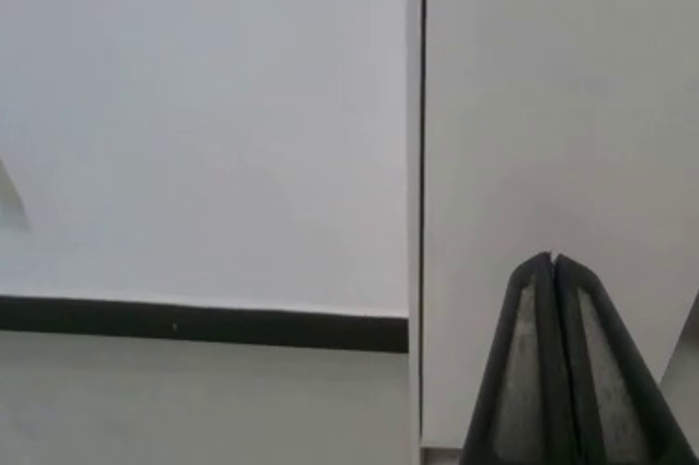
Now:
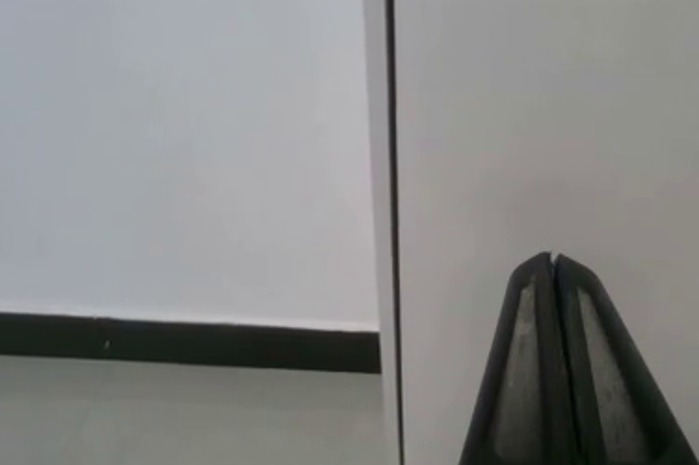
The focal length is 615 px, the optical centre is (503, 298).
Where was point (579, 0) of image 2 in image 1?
[548, 106]
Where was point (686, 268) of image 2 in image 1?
[625, 266]
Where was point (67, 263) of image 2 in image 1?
[151, 260]
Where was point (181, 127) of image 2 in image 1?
[251, 155]
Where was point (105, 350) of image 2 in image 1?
[174, 332]
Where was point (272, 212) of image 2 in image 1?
[318, 221]
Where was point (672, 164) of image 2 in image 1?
[611, 199]
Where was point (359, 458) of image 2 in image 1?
[385, 418]
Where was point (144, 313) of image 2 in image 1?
[208, 301]
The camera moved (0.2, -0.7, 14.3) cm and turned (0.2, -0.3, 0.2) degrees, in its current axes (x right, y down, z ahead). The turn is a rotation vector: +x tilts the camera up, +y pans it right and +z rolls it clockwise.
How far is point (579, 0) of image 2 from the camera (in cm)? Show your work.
Same point in image 1: (548, 106)
Lens distortion: small
Without the rotation = (548, 106) rotated by (-0.2, 0.3, -0.2) degrees = (551, 108)
Parallax in y = 108 - 0 = 108 px
Pixels from centre = 108 - 298 = -190 px
Depth = (focal length * move down - pixels from centre * move ahead) / parallax = (615 * (-0.7) - (-190) * 14.3) / 108 = (-430.5 - (-2717)) / 108 = 2286.5 / 108 = 21.2 cm
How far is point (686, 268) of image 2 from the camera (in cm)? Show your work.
Same point in image 1: (625, 266)
Lens distortion: small
Without the rotation = (625, 266) rotated by (-0.2, 0.3, -0.2) degrees = (628, 268)
Parallax in x = 628 - 686 = -58 px
Pixels from centre = 628 - 503 = 125 px
Depth = (focal length * move right - pixels from centre * move ahead) / parallax = (615 * 0.2 - 125 * 14.3) / (-58) = (123 - 1787.5) / (-58) = -1664.5 / (-58) = 28.7 cm
